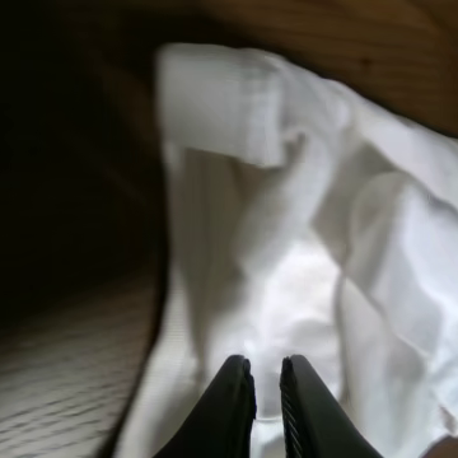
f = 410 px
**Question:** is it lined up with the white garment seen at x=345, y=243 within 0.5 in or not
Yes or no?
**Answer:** No.

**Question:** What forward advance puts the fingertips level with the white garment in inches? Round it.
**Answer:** About 2 in.

